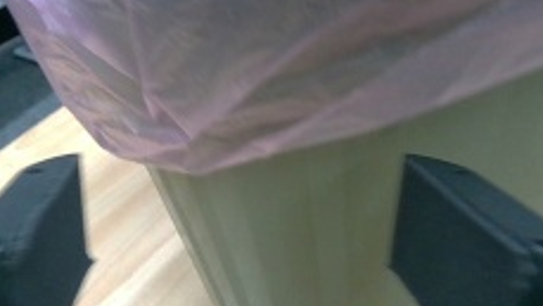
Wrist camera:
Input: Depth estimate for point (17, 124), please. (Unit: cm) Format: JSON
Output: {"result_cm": 164.7}
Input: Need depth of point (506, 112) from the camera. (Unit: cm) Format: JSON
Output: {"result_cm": 11.2}
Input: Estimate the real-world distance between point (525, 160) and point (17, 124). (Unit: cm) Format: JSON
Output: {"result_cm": 177.8}
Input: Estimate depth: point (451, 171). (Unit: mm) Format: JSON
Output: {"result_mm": 99}
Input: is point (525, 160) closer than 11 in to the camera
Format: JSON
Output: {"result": true}
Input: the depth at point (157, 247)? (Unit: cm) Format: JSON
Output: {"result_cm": 29.5}
